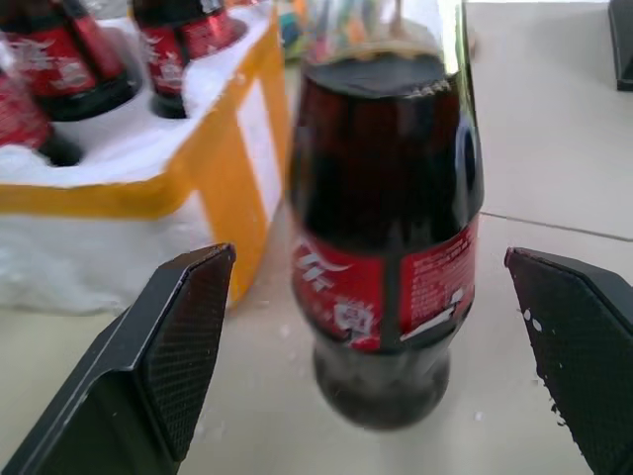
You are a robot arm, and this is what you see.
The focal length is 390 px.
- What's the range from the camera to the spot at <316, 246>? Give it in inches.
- 4.0 inches
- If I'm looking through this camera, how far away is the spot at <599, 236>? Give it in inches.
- 8.7 inches
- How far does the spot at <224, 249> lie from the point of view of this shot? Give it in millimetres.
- 96 millimetres
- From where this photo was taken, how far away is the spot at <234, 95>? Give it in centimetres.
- 17.7 centimetres
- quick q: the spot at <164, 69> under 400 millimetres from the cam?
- Yep
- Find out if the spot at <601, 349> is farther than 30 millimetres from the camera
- Yep
